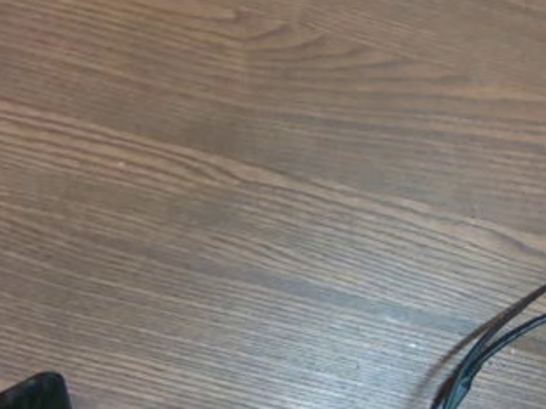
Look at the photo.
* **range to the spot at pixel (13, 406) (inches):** 3
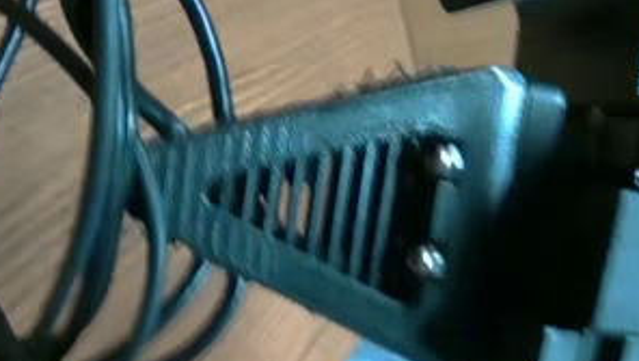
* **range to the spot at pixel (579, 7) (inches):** 7
